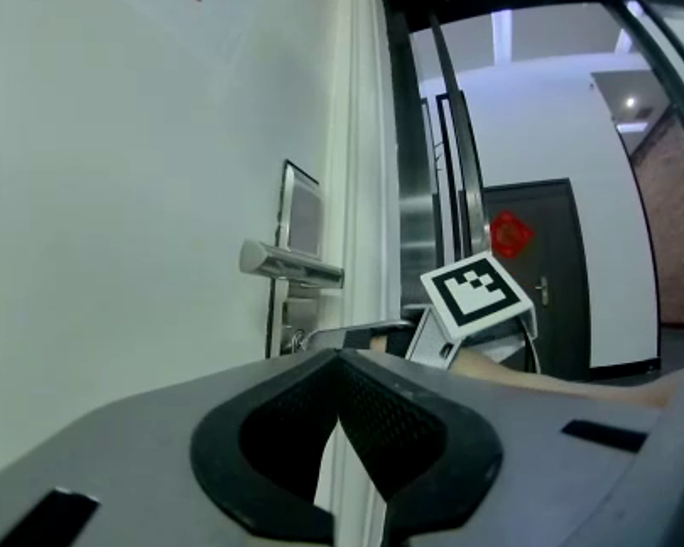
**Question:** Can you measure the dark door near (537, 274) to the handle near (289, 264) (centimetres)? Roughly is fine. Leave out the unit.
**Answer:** 496

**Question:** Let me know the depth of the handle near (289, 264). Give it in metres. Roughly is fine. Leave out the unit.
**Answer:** 0.17

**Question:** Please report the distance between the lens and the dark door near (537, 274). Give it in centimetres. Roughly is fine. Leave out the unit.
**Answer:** 381

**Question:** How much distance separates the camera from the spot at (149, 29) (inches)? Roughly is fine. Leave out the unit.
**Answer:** 4

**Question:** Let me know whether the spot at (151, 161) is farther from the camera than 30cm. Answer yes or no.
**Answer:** No.

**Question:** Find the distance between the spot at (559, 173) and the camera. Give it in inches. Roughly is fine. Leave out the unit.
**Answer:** 114

